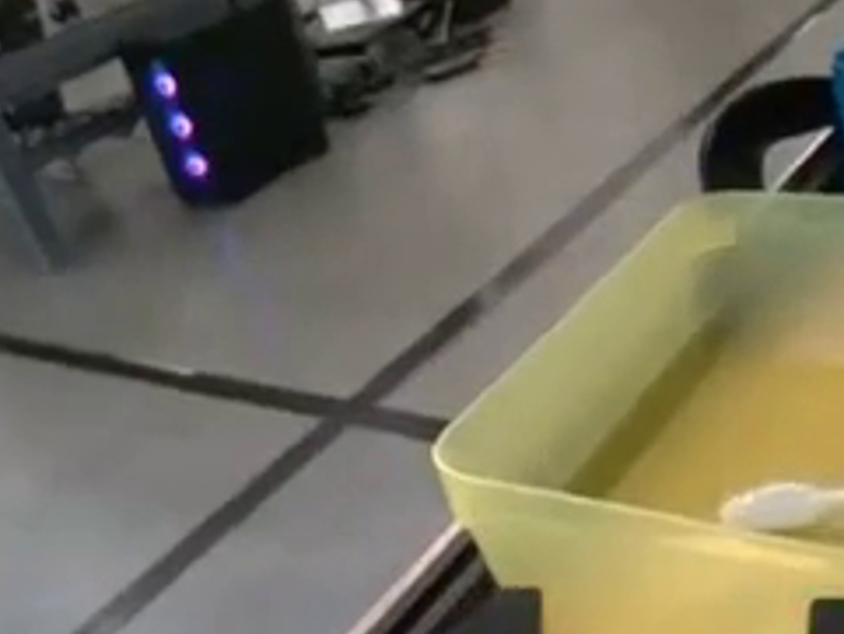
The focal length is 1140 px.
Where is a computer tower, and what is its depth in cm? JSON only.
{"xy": [225, 78], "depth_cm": 322.5}
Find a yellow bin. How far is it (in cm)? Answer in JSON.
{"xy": [824, 338], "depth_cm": 43.6}
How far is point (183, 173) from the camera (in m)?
3.30
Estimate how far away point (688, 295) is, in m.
0.44
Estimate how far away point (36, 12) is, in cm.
319.1
